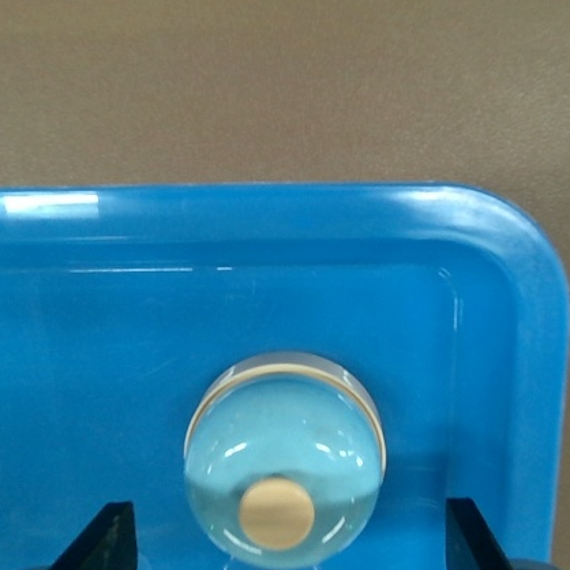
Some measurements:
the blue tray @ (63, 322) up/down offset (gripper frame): Up: 6 cm
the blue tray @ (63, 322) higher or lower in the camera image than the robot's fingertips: Higher
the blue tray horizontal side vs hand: Left
